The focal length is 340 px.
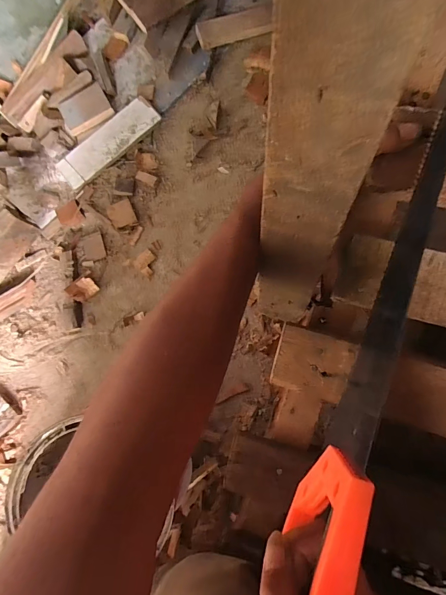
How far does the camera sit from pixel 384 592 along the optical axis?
1.265 ft

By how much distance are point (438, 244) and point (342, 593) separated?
45.5 cm

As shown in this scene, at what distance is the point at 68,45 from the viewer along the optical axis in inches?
22.24

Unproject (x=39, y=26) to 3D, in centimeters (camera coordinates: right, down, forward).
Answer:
(-31.4, -46.3, 58.3)

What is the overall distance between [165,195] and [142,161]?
0.240ft

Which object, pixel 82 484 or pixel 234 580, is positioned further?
pixel 234 580

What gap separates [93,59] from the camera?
22.75 inches

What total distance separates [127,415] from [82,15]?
0.726m

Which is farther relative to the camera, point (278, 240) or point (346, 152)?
point (278, 240)

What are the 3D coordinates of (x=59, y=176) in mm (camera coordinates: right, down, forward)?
(-268, -198, 557)

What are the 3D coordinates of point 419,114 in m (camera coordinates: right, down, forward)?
(0.146, -0.136, 0.253)

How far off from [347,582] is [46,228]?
0.568 metres

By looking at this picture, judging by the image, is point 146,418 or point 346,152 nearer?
point 346,152

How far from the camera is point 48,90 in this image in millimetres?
577

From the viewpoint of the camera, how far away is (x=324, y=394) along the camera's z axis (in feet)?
0.994

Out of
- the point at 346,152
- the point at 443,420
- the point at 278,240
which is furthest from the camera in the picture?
the point at 443,420

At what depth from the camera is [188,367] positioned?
20.2 cm

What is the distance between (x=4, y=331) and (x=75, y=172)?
0.897 feet

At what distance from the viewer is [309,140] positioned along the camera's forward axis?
152 mm

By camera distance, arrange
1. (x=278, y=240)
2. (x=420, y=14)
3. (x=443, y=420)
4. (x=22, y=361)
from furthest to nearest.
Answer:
(x=22, y=361), (x=443, y=420), (x=278, y=240), (x=420, y=14)

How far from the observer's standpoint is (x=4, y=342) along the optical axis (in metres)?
0.528

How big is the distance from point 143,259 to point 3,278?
220mm

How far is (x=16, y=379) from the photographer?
520 mm
